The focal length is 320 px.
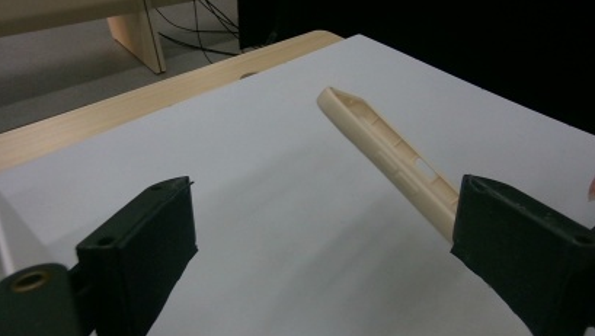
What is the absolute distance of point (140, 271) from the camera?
0.223 ft

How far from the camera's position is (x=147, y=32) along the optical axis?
1547 millimetres

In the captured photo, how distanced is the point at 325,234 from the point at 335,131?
0.152 meters

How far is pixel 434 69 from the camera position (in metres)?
0.527

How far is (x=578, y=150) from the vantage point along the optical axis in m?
0.396

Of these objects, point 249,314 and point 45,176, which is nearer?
point 249,314

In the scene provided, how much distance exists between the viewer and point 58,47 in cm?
182.6

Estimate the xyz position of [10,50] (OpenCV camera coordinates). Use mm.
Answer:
(-1597, -657, 1761)

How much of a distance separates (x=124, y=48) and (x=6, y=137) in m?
1.775

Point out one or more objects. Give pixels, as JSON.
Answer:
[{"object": "case", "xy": [387, 146]}]

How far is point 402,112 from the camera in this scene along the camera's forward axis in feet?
1.419

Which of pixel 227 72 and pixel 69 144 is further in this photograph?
pixel 227 72

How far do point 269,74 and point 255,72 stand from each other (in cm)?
5.1

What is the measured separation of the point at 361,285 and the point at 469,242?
0.181 m

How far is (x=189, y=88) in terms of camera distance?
0.475 m

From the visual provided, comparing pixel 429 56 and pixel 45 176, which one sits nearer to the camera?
pixel 45 176

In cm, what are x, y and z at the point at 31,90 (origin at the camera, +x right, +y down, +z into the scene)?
(-127.5, -36.9, 150.8)

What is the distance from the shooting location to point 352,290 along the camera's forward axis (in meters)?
0.251
